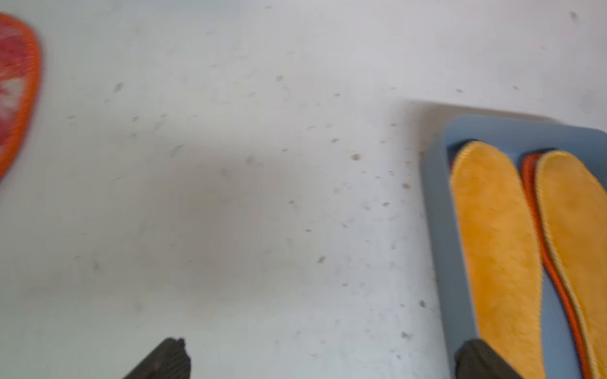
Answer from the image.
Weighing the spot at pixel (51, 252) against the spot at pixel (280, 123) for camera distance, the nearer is the spot at pixel (51, 252).
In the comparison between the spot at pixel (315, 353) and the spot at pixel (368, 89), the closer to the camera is the spot at pixel (315, 353).
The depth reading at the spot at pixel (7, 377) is 17.1 cm.
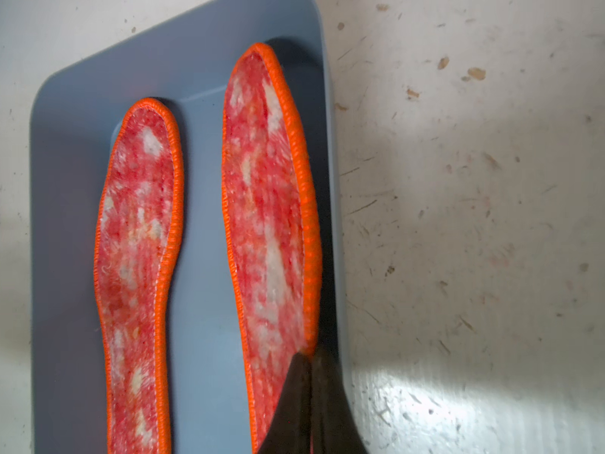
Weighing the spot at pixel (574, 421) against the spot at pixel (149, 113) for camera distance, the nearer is the spot at pixel (574, 421).
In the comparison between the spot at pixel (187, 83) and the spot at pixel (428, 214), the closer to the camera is the spot at pixel (428, 214).
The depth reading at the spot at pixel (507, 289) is 10.4 cm.
